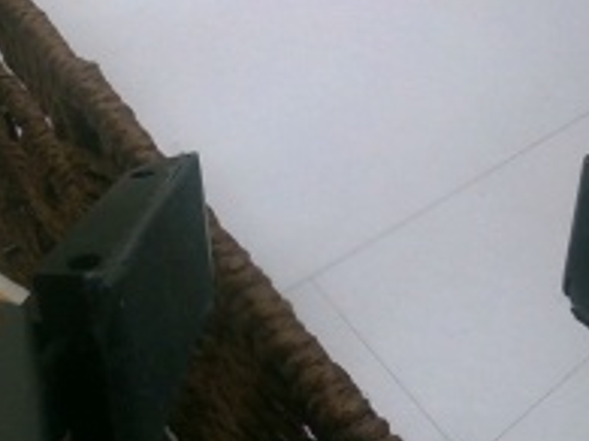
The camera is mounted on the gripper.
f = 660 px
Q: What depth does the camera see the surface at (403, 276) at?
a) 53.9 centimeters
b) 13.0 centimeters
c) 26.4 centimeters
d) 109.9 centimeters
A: c
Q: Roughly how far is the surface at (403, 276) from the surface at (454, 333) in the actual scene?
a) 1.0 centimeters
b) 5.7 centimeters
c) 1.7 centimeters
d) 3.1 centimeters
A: d
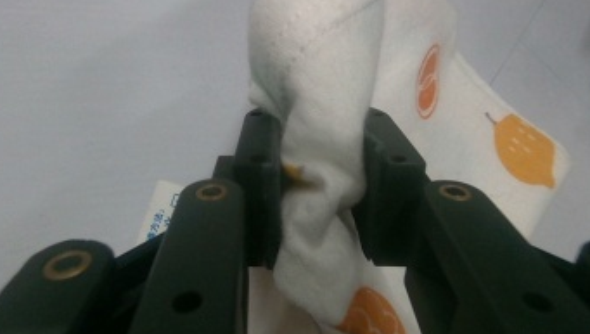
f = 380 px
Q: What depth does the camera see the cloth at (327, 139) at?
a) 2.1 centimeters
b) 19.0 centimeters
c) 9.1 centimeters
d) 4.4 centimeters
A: c
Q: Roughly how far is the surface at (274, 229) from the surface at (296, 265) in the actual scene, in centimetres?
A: 1.0 centimeters
